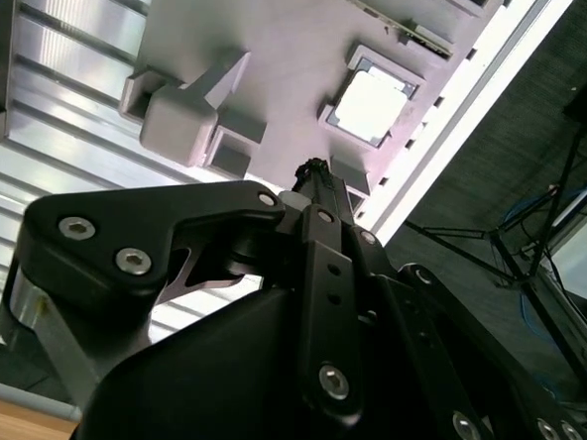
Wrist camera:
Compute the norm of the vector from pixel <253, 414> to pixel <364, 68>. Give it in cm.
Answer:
26.3 cm
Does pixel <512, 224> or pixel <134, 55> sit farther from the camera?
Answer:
Pixel <512, 224>
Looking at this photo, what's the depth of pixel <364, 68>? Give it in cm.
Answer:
27.9 cm
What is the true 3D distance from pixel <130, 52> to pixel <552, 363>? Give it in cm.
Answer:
202.9 cm
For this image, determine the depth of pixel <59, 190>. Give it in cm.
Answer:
37.0 cm
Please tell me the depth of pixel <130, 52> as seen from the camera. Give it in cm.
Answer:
29.8 cm
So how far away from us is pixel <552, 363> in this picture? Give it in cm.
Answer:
170.3 cm
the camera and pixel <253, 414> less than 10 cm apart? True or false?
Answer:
True
